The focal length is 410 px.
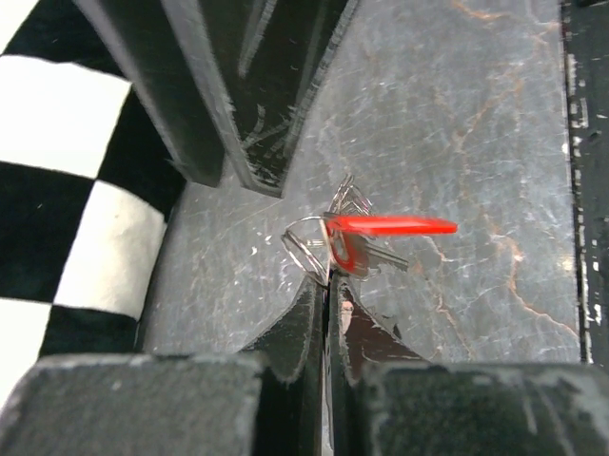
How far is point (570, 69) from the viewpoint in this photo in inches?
14.63

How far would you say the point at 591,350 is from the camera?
0.29 m

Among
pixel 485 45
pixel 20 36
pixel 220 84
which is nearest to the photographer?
pixel 220 84

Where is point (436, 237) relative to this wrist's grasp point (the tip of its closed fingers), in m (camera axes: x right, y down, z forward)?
(0.121, -0.010, 0.245)

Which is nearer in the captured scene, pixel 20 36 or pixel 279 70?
pixel 279 70

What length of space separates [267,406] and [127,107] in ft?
1.97

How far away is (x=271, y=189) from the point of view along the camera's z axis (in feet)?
0.43

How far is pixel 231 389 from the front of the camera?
0.107ft

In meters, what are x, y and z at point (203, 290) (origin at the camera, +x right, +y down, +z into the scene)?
(-0.133, 0.083, 0.554)

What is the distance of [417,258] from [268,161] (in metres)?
0.30

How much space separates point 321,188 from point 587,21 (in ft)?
1.05

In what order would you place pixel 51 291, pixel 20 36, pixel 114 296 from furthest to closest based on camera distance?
pixel 20 36, pixel 114 296, pixel 51 291

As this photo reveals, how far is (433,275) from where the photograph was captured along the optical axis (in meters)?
0.38

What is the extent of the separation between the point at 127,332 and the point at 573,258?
1.657ft

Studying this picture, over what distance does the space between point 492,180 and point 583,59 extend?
0.468 feet

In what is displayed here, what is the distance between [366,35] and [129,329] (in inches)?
19.35

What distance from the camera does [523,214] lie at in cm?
35.5

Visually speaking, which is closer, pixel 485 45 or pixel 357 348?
pixel 357 348

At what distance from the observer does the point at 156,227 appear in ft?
1.94

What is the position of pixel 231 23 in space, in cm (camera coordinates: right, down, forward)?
(-1.9, -5.5, 11.2)

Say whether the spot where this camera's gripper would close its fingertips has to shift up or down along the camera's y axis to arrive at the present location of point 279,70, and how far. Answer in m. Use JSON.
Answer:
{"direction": "up", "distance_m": 0.066}

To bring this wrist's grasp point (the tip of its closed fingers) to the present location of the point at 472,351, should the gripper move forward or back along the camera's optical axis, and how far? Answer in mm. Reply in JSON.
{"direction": "forward", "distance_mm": 194}

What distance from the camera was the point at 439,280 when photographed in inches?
14.93

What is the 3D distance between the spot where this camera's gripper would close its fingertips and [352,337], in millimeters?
62

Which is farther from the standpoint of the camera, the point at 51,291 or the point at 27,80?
the point at 27,80

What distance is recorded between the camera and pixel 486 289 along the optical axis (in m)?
0.35

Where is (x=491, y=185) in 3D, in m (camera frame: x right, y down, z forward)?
(0.179, -0.040, 0.380)
